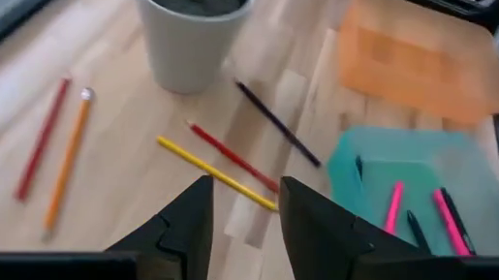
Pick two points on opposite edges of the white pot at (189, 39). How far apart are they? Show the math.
Physical size ~ 10.7 cm
Opposite edges: (143, 27), (240, 27)
Size in pixels = 240 - 143 = 97 px
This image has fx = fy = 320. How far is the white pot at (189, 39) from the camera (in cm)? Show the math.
Distance = focal length * physical size / size in pixels = 320 * 10.7 / 97 = 35.3 cm
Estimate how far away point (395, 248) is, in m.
0.061
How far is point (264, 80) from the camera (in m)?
0.471
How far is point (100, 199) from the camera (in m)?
0.337
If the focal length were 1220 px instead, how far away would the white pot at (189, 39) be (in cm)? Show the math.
Distance = focal length * physical size / size in pixels = 1220 * 10.7 / 97 = 134.6 cm
